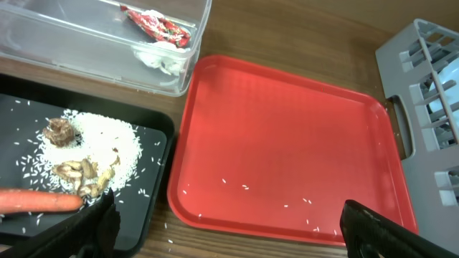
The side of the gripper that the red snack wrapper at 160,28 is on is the left.
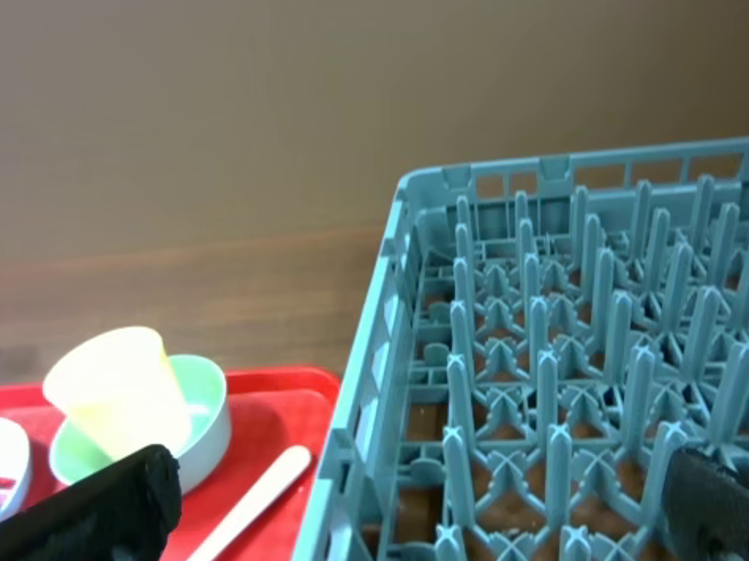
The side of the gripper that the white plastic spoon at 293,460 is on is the left.
